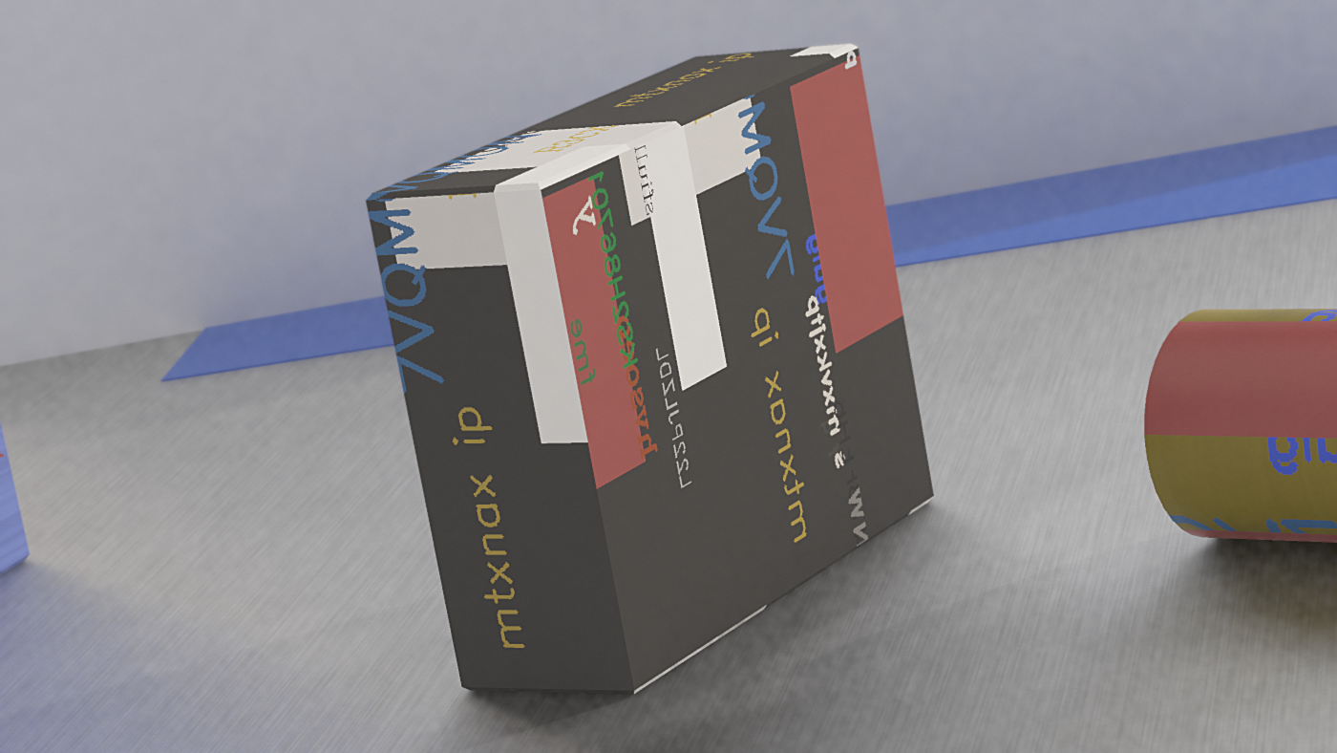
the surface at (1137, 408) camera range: 669 mm
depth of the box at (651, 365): 570 mm
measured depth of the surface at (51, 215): 869 mm
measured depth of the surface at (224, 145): 866 mm
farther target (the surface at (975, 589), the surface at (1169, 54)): the surface at (1169, 54)
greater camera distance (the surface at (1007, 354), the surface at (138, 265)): the surface at (138, 265)
